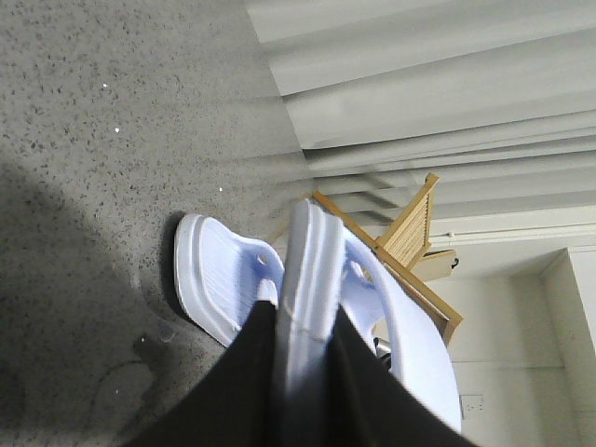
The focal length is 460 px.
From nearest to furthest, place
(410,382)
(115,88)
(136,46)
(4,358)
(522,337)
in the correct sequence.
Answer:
(410,382) < (4,358) < (115,88) < (136,46) < (522,337)

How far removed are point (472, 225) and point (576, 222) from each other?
29.4 centimetres

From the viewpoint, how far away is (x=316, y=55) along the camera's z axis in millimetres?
726

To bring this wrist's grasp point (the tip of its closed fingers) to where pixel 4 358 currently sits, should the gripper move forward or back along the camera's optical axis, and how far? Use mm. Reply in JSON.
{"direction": "forward", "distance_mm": 77}

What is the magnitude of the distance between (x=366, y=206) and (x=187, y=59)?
2.970ft

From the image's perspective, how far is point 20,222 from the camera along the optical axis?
20.9cm

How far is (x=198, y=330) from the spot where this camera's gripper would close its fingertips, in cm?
28.8

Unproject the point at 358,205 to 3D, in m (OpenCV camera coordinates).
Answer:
(0.163, 0.001, 1.254)

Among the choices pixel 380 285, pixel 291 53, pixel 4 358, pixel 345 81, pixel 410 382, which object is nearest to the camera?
pixel 410 382

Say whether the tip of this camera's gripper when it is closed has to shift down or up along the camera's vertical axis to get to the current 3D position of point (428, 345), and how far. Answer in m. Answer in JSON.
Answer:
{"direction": "down", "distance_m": 0.020}

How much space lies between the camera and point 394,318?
0.527 ft

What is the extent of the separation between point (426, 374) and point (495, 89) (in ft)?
2.482

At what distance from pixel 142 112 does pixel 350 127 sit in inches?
23.89

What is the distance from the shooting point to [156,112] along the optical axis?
13.57 inches

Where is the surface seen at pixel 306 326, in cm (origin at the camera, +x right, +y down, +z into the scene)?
(0.2, 2.5, 9.4)

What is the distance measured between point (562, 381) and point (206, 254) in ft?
6.020

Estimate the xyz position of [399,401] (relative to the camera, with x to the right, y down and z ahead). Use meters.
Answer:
(0.016, 0.031, 0.074)

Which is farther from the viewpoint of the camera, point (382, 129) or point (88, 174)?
point (382, 129)

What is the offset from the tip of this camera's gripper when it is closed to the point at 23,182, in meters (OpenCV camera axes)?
(-0.126, -0.043, 0.096)

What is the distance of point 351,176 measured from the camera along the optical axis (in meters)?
1.115

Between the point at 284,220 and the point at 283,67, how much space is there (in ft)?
0.804

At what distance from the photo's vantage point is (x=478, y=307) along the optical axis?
187.5 centimetres

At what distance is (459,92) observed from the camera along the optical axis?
81.1cm

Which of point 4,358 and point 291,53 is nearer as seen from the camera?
point 4,358

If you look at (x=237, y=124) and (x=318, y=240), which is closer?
(x=318, y=240)

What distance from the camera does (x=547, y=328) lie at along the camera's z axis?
5.895 ft

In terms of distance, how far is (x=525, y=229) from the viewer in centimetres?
138.5
